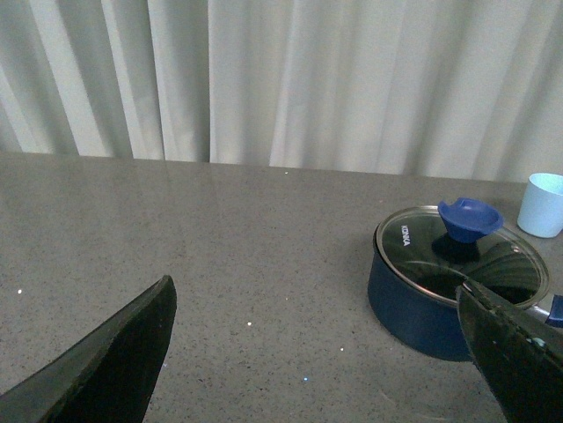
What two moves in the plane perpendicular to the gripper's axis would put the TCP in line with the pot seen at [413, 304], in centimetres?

11.9 right; 17.1 down

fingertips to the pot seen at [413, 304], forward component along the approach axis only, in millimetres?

171

